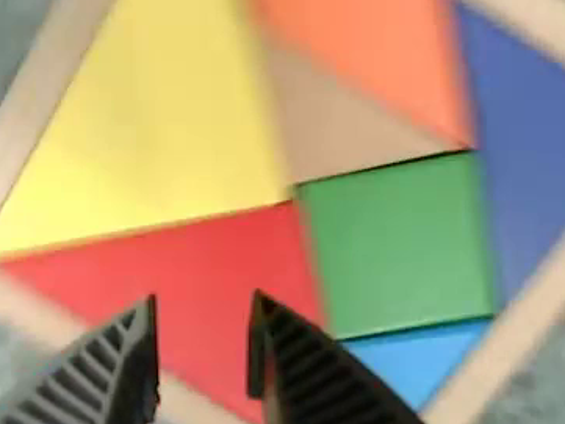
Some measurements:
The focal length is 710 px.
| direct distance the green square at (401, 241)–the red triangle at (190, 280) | 4.4 centimetres. |
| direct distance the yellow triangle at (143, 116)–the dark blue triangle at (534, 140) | 7.5 centimetres. |
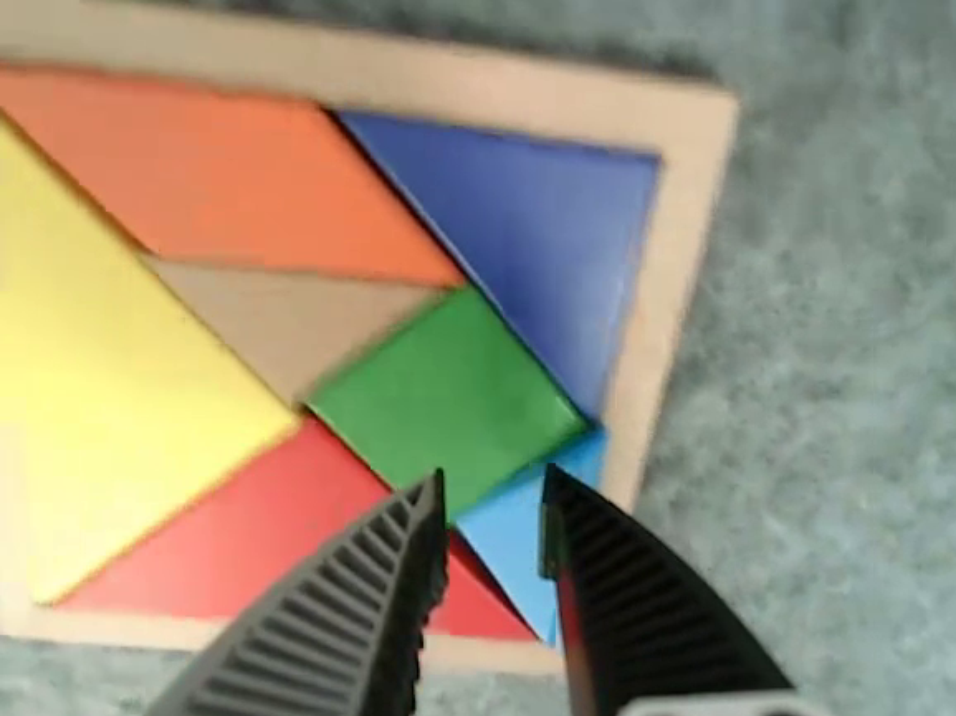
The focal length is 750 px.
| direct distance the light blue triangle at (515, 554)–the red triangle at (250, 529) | 4.9 centimetres. |
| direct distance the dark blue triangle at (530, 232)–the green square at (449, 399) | 3.1 centimetres. |
